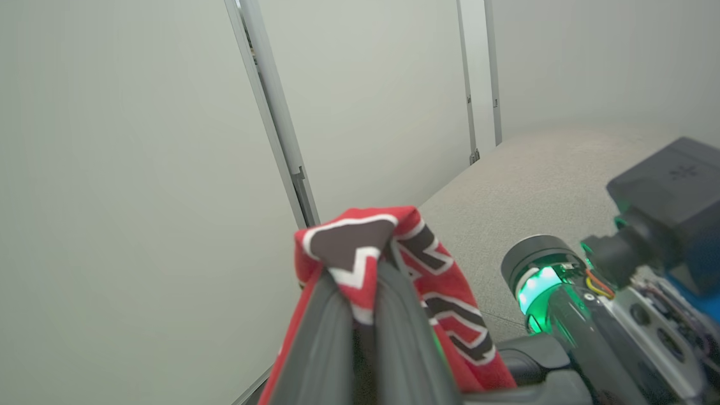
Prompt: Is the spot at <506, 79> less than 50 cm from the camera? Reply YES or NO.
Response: NO

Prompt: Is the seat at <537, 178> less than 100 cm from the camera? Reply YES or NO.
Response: YES

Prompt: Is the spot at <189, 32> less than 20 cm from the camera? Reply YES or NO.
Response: NO

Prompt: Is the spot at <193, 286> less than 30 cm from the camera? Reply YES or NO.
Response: NO

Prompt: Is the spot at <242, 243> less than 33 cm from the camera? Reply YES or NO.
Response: NO

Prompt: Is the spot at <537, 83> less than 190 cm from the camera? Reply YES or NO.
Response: YES

